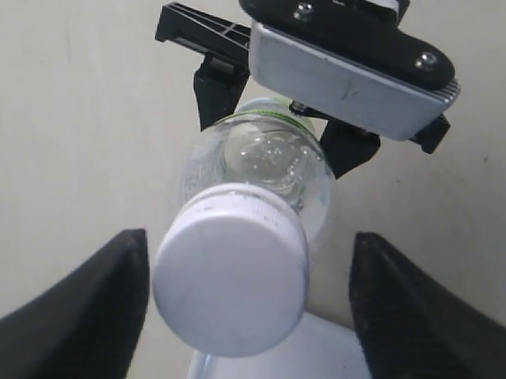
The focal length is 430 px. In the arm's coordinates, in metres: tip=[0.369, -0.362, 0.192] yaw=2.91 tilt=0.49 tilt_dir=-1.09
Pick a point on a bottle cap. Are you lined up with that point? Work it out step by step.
Bottle cap: at (231, 278)
Going straight down, the gripper lands at: (255, 263)
Offset right in the image: about 0.000 m
Offset up in the image: about 0.001 m
Image right, in the arm's axes = (cos(yaw), sin(yaw)) = (cos(2.91), sin(2.91)) = (-0.973, 0.230)
Image up, in the arm's axes = (-sin(yaw), cos(yaw)) = (-0.230, -0.973)
Move = offset right * image right + offset up * image up = 0.000 * (-0.973, 0.230) + 0.001 * (-0.230, -0.973) = (0.000, -0.001) m
Goal = tip + move = (0.369, -0.362) + (0.000, -0.001) = (0.369, -0.363) m
Distance to move = sqrt(0.000^2 + (-0.001)^2) = 0.001 m
Lined up (within 0.02 m)? 0.001 < 0.02, so yes
